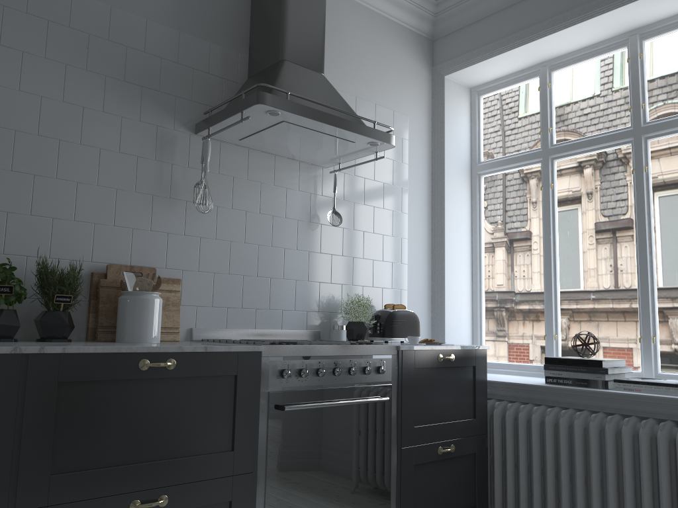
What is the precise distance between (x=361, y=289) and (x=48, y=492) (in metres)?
2.09

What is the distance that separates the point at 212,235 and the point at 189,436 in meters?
1.10

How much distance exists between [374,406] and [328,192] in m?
1.31

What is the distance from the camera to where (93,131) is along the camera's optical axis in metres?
2.55

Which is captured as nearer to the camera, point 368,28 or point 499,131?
point 368,28

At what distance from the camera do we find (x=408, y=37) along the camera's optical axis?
4.01m

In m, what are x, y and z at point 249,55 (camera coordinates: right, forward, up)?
(-0.48, 3.12, 1.05)

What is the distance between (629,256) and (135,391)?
275 centimetres

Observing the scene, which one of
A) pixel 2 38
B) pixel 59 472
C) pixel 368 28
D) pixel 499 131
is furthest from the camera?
pixel 499 131

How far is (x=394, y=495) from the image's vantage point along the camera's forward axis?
2721mm

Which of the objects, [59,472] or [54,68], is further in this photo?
[54,68]

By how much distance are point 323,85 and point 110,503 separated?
208cm

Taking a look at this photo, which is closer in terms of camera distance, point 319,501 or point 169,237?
point 319,501

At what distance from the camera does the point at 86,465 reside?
185 centimetres

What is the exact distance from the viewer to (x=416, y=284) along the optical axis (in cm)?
385

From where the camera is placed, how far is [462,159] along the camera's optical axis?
13.6 ft

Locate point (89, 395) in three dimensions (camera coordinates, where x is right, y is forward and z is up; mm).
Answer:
(-798, 1874, -453)

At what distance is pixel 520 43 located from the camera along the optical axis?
3.64 meters

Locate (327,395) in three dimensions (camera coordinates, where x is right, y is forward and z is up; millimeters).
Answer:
(-49, 2502, -602)

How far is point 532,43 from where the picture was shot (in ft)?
11.8

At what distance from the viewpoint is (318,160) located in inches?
129

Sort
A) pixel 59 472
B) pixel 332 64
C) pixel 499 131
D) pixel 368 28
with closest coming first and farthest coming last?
pixel 59 472, pixel 332 64, pixel 368 28, pixel 499 131

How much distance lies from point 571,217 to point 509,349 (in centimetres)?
94
